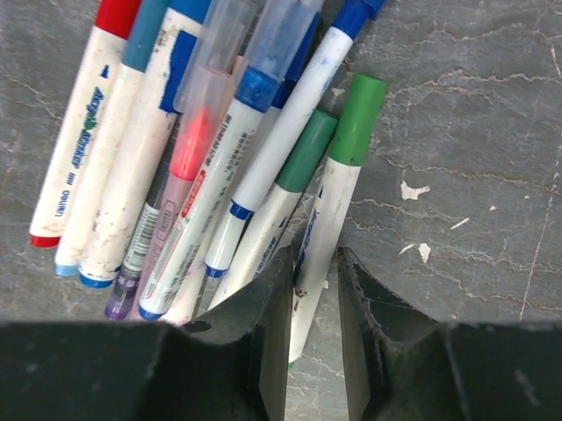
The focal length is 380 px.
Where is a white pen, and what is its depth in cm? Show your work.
Location: (268, 224)
Opposite edges: (261, 207), (287, 221)
Apparent span = sqrt((287 - 261)^2 + (221 - 207)^2) = 30 px
Real span: about 1.1 cm
Depth = focal length * real span / apparent span = 380 * 1.1 / 30 = 13.9 cm
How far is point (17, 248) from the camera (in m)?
0.17
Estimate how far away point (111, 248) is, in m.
0.15
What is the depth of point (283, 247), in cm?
14.5
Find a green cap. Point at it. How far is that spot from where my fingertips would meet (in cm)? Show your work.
Where the fingertips would meet: pixel (315, 254), depth: about 15.0 cm
Green cap: pixel (363, 104), depth: about 12.8 cm
Ahead = object depth - fingertip depth = 12.8 - 15.0 = -2.2 cm
Right of the fingertips: about 1.7 cm
Down from the fingertips: about -5.3 cm
Straight-line distance = sqrt(ahead^2 + right^2 + down^2) = sqrt((-2.2)^2 + 1.7^2 + (-5.3)^2) = 6.0 cm
